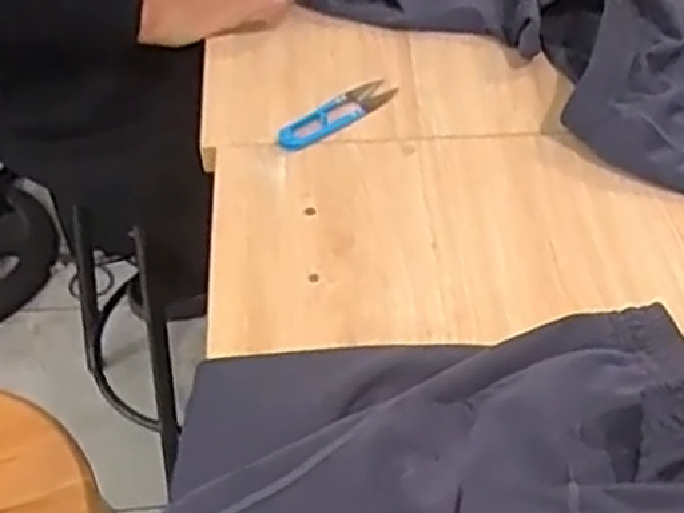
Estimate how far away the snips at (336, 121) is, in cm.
79.3
